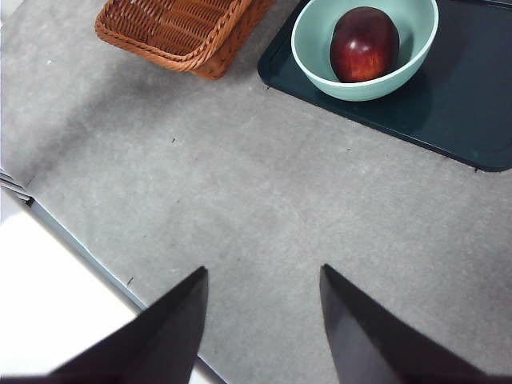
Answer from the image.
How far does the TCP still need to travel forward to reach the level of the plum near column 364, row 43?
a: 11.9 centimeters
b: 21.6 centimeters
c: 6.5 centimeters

b: 21.6 centimeters

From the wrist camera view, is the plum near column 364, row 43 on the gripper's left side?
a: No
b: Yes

a: No

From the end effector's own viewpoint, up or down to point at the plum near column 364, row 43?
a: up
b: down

a: up

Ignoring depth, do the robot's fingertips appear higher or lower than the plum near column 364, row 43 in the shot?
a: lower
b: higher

a: lower

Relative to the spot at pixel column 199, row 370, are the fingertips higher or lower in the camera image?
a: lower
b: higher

b: higher

